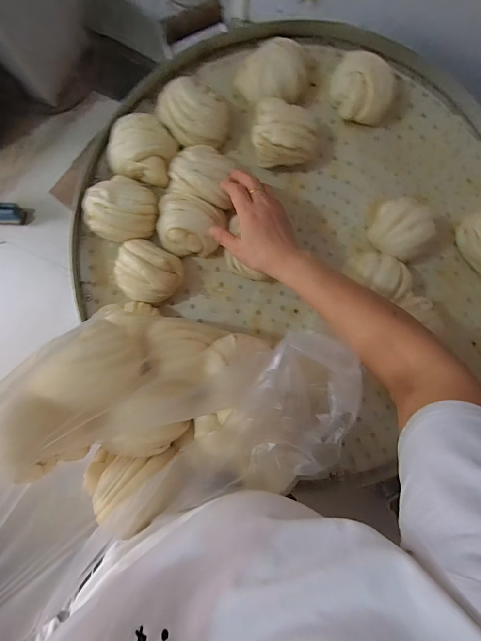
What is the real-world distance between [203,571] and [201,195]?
424 millimetres

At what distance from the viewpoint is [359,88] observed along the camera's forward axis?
1.582 ft

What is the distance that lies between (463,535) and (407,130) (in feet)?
1.870

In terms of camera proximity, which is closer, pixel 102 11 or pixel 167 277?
pixel 167 277

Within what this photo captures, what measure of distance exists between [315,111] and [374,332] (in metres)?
0.386

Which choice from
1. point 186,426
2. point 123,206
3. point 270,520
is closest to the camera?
point 270,520

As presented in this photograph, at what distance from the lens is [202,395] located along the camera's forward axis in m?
0.333

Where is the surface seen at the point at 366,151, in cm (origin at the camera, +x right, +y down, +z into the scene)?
(20.1, -26.8, 51.8)

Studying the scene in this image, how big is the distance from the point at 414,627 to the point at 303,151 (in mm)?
509

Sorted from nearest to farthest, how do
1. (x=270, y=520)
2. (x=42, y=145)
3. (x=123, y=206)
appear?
1. (x=270, y=520)
2. (x=123, y=206)
3. (x=42, y=145)

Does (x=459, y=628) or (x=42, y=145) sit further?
(x=42, y=145)

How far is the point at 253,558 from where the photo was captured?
0.223 m

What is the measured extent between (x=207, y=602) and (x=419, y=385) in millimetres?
252

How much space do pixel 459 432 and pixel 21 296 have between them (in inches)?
62.75

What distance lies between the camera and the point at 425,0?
1.702 ft

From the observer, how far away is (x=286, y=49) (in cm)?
47.7

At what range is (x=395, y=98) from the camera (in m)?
0.526

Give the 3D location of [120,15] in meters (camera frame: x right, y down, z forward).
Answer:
(-0.496, -1.264, 1.353)

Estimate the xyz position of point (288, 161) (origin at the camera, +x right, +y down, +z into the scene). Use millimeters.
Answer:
(73, -239, 491)

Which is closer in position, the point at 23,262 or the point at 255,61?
the point at 255,61

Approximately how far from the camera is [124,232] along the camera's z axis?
0.466 m

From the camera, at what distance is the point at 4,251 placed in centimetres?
128.6

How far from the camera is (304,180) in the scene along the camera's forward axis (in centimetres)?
52.4
